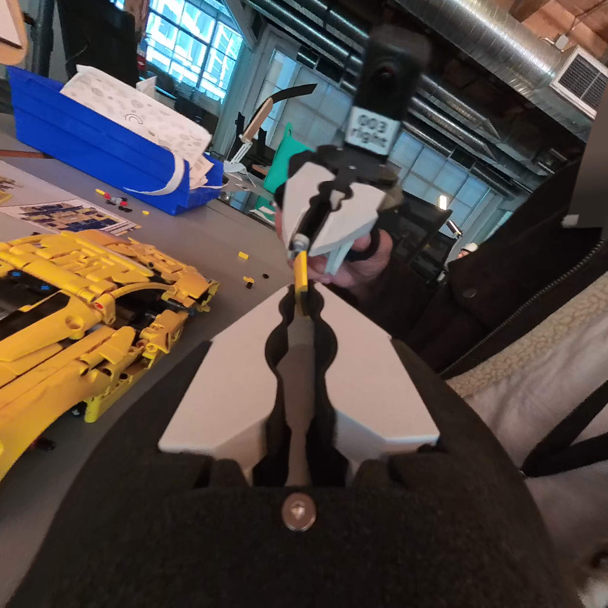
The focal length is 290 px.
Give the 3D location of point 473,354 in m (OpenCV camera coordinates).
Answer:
(0.171, 0.052, 0.283)

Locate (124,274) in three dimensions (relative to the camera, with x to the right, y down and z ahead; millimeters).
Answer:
(-124, -19, 200)

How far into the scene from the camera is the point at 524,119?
15.004 ft

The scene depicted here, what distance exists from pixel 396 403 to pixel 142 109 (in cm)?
73.1

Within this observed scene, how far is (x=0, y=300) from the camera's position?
5.70 inches

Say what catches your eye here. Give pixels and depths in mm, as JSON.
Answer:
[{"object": "blue bin", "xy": [105, 145], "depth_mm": 477}, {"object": "yellow lego car", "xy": [68, 322], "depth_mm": 158}]

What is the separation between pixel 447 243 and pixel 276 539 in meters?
2.662

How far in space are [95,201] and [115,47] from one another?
127.7 cm

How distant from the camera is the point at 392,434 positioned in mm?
65

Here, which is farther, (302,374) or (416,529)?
(302,374)

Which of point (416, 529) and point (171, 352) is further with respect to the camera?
point (171, 352)

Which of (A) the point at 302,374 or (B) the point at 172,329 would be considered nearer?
(B) the point at 172,329

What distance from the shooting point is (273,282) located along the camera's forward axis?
49.4cm

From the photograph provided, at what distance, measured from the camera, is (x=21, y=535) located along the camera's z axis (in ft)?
0.401

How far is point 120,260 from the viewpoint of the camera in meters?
0.210

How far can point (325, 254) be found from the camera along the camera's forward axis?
25.2cm

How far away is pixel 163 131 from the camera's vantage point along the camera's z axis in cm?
58.4

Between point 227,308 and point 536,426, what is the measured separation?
32.5cm
